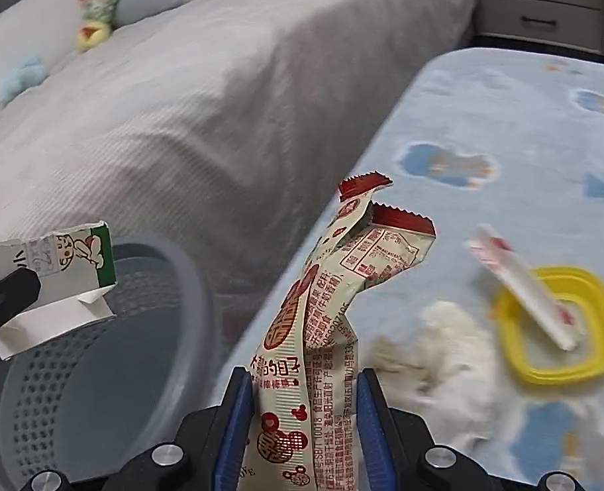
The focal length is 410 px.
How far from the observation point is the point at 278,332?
0.12 meters

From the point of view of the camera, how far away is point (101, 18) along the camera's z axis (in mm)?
1362

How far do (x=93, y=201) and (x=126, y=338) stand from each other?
0.16 m

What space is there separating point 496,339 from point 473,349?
4.0 centimetres

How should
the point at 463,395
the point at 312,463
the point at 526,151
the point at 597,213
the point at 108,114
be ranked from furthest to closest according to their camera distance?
the point at 108,114
the point at 526,151
the point at 597,213
the point at 463,395
the point at 312,463

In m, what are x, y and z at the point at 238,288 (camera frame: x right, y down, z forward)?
(-0.095, 0.063, 0.597)

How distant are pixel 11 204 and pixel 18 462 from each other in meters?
0.31

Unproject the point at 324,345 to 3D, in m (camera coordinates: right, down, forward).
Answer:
(0.006, 0.028, 0.111)

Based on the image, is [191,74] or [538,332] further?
[191,74]

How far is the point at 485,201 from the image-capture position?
0.920 feet

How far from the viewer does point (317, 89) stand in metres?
0.63

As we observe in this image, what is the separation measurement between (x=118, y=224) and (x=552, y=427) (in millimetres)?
436

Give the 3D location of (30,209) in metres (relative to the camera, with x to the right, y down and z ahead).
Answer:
(-0.306, -0.046, 0.384)

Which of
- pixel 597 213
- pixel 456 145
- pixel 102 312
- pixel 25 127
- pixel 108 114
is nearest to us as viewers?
pixel 102 312

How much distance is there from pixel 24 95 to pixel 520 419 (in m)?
1.70

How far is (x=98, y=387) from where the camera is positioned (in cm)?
41.1

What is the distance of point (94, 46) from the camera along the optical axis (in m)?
1.35

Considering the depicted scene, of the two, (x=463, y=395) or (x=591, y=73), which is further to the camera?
(x=591, y=73)

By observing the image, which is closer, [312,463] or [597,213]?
[312,463]

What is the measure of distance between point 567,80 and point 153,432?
0.51 meters

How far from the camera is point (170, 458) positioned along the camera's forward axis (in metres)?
0.07

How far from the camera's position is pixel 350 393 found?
115mm

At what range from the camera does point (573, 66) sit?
15.02 inches
